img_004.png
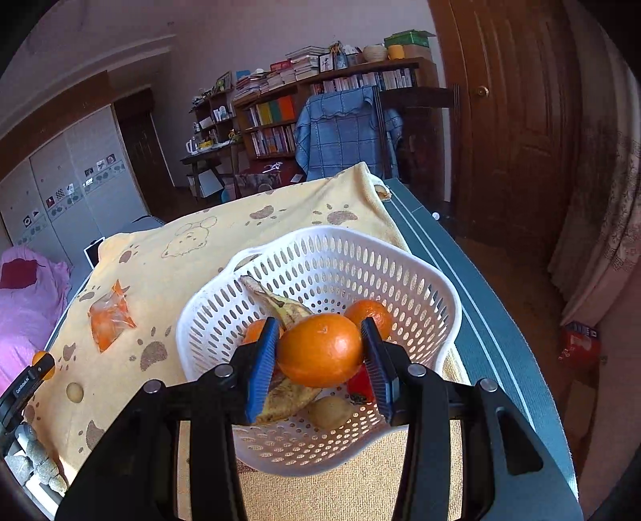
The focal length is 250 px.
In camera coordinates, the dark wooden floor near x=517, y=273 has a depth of 1.067 meters.
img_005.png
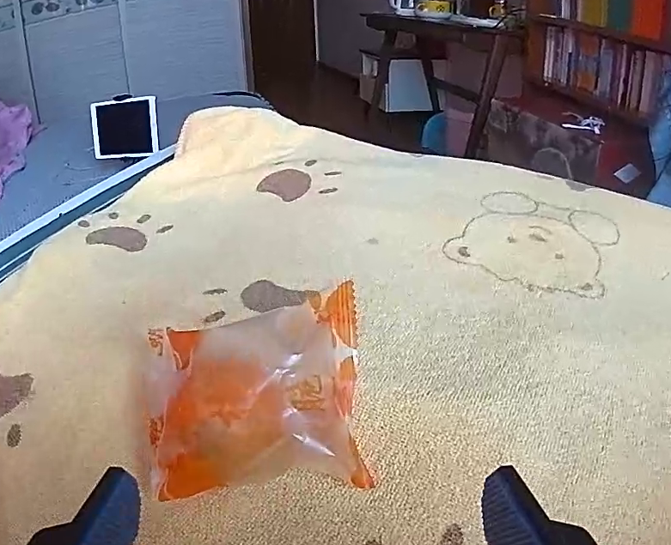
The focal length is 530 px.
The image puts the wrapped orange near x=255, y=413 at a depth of 0.170 meters.
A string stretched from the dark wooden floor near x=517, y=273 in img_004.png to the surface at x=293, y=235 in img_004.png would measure 1.433 meters.
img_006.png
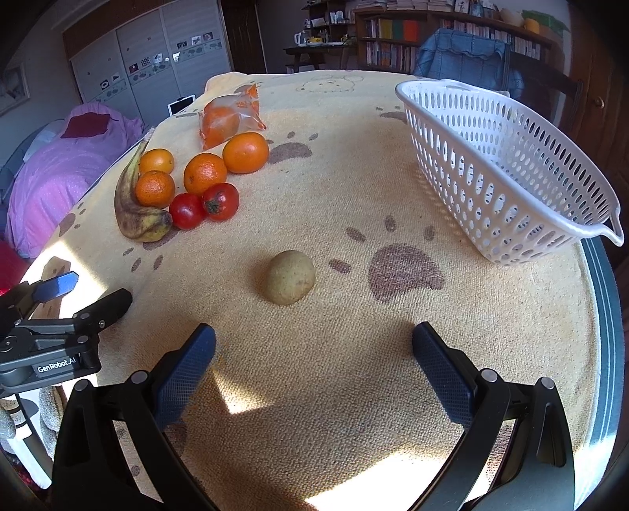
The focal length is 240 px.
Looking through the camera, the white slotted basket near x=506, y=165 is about 0.173 meters away.
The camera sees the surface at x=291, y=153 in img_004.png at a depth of 1.780 meters.
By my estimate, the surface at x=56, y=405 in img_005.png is 0.220 meters from the camera.
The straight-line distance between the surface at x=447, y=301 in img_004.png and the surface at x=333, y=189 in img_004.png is 0.318 meters.
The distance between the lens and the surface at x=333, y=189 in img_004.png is 0.414 meters.
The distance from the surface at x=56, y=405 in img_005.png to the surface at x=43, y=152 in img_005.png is 1.974 meters.
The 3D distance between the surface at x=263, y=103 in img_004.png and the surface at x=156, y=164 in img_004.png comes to 4.122 meters.
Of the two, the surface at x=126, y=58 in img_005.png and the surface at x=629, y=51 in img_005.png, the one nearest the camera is the surface at x=629, y=51 in img_005.png.
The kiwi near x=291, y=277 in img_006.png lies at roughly 0.117 meters from the camera.
